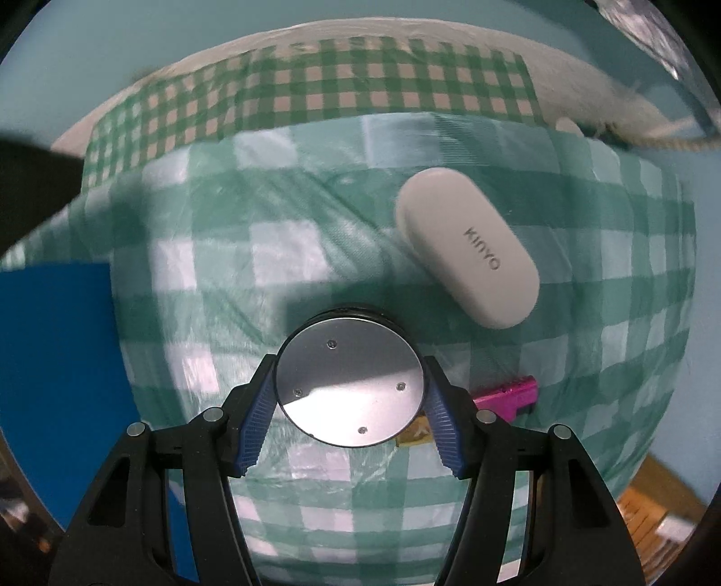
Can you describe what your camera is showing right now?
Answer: My two black gripper fingers are on either side of a round object with a silver top, above a green and white checked covering. A white oval case marked KINYO lies nearby, and a pink item is partly visible beside one of my fingers. There is also a flat blue surface on the left and another green checked piece at the back.
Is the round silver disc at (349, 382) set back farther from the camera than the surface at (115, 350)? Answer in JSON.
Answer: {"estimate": false}
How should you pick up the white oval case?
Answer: Grip gently across its narrower sides
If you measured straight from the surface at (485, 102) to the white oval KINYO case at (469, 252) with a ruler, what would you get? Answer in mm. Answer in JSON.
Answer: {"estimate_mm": 520}
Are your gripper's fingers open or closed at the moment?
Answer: Partly open, around a round object
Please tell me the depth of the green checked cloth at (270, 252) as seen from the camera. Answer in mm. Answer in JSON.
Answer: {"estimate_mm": 124}
